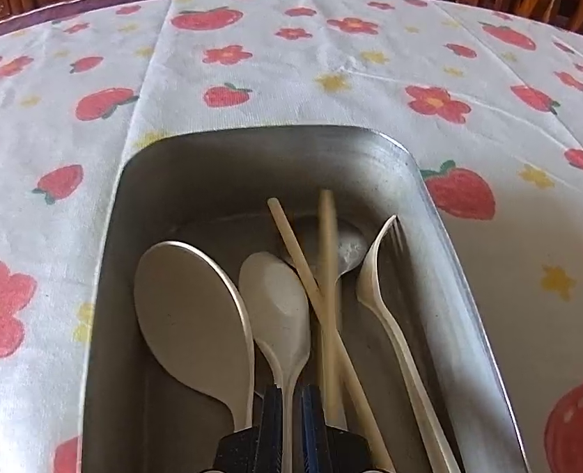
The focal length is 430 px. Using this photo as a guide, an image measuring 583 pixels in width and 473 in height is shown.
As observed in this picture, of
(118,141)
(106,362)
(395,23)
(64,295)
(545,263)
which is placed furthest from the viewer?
(395,23)

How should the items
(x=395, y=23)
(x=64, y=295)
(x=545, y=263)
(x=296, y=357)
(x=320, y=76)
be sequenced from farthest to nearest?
(x=395, y=23) > (x=320, y=76) > (x=545, y=263) > (x=64, y=295) > (x=296, y=357)

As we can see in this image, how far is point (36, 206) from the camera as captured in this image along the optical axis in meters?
0.229

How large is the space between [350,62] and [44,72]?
0.297 meters

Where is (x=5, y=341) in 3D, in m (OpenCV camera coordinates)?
(-0.138, 0.046, 0.168)

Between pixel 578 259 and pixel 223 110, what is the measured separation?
0.252 m

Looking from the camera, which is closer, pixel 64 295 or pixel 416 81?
pixel 64 295

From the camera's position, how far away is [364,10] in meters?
0.467

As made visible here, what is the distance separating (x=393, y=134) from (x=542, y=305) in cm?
14.8

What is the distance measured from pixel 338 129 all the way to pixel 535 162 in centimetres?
18.0

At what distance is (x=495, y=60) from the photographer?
39.9 centimetres

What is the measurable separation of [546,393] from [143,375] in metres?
0.176

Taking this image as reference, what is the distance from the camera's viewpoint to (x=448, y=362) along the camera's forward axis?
0.471 ft

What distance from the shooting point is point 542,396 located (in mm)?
158

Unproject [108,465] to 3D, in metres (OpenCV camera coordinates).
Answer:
(-0.055, 0.066, 0.104)

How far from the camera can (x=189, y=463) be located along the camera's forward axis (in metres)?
0.138

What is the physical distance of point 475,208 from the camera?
236 millimetres

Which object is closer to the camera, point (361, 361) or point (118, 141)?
point (361, 361)

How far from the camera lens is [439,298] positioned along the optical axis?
0.152 metres

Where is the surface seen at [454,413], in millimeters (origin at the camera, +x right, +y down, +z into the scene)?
(60, 63, 138)

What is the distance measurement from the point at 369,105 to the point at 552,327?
0.199m

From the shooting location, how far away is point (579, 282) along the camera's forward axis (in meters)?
0.203
